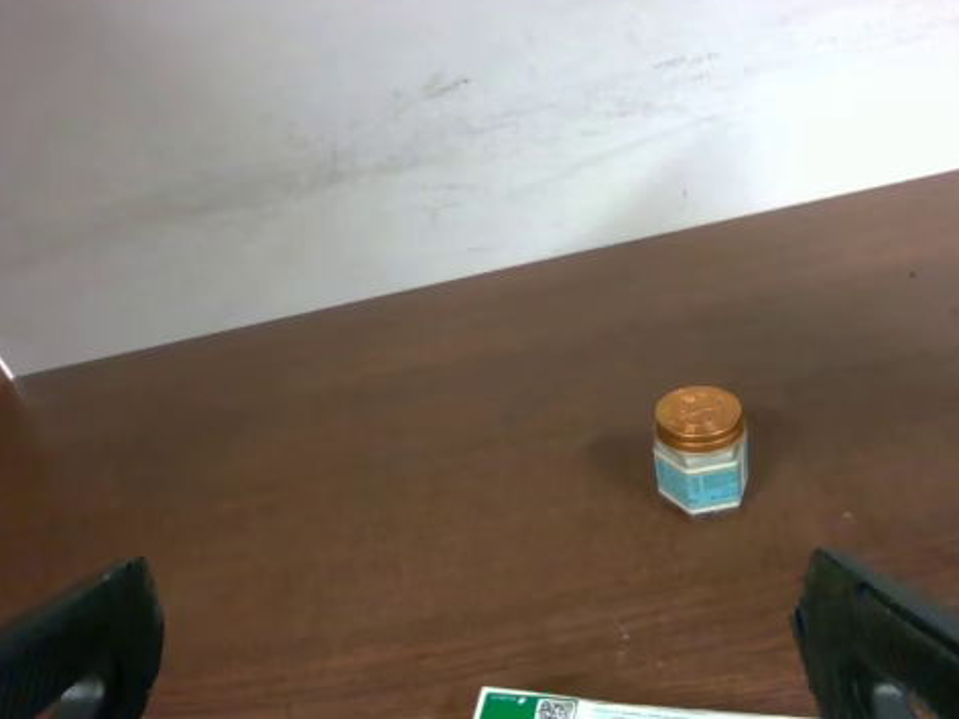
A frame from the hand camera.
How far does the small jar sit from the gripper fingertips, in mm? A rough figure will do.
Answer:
231 mm
